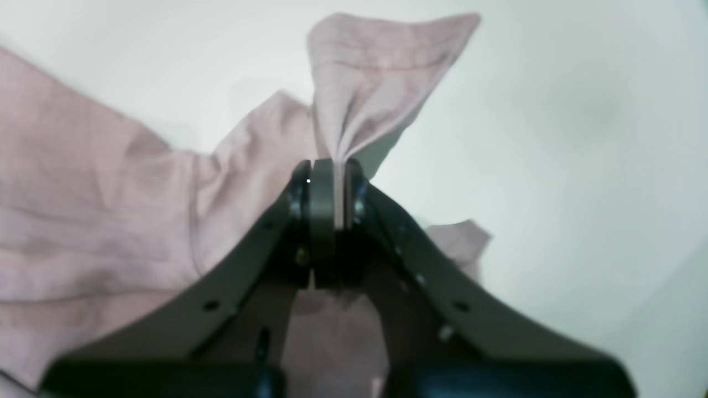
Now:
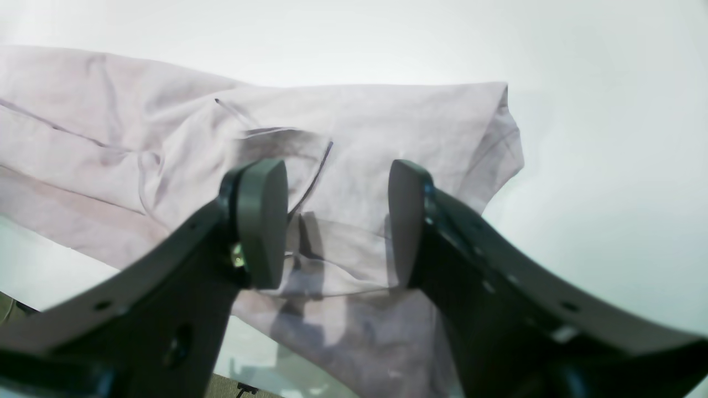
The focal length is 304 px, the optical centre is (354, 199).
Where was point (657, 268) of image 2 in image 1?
out of view
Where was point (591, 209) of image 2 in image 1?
out of view
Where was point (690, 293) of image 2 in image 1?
out of view
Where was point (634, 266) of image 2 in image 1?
out of view
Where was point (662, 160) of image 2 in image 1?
out of view
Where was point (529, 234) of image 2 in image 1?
out of view
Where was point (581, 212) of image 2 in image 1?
out of view
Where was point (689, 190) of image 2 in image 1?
out of view
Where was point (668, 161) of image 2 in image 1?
out of view
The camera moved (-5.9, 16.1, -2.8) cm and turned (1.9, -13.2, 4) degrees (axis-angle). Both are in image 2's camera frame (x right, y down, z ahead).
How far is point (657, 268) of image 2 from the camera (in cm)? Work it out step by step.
In image 1: out of view, so can't triangulate
Estimated depth: about 17.2 cm
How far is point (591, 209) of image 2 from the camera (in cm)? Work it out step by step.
In image 1: out of view, so can't triangulate
Estimated depth: about 18.2 cm
